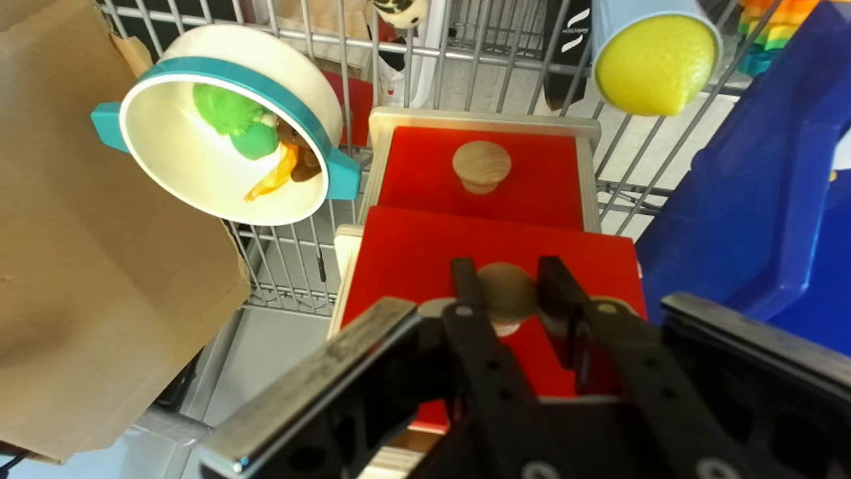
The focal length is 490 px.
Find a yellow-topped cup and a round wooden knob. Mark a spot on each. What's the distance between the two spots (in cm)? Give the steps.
Yellow-topped cup: at (655, 64), depth ~ 18.7 cm
Round wooden knob: at (506, 295), depth ~ 16.2 cm
Gap across the image ~ 10.6 cm
Depth gap = 18.7 - 16.2 = 2.5 cm
Distance = sqrt(gap across the image**2 + depth gap**2) = sqrt(10.6**2 + 2.5**2) = 10.9 cm
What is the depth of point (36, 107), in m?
0.283
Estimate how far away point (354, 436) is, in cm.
9.7
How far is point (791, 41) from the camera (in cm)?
23.8
